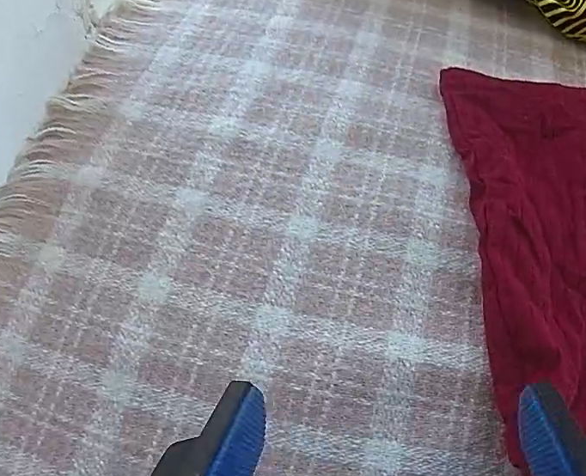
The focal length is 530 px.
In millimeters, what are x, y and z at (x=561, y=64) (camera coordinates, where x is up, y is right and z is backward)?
(93, 138, -242)

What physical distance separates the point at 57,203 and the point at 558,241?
0.651 ft

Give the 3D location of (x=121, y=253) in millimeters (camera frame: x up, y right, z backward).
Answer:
(-6, -64, -190)

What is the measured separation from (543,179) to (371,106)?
0.261 feet

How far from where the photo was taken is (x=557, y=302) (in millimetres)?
170

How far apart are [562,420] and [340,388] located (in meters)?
0.09

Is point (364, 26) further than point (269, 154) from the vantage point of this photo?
Yes

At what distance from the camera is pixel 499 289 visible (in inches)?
6.83

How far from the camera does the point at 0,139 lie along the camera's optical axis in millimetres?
201

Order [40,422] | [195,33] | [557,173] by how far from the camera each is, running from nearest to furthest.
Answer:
1. [40,422]
2. [557,173]
3. [195,33]

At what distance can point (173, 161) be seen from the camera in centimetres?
21.0

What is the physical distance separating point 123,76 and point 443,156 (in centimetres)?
15.2

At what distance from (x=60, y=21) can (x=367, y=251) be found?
0.18 m

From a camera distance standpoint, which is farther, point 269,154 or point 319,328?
point 269,154

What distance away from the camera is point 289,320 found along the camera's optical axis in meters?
0.18

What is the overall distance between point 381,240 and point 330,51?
10.4 centimetres

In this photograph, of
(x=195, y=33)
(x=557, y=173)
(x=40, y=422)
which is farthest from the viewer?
(x=195, y=33)

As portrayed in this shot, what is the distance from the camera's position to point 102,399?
0.16 metres

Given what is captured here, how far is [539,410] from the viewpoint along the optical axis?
92 mm

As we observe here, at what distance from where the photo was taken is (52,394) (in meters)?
0.16

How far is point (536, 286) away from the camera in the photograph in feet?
0.56

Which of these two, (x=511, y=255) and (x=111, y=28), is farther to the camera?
(x=111, y=28)

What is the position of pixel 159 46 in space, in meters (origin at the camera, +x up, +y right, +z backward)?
(0.093, -0.069, -0.245)
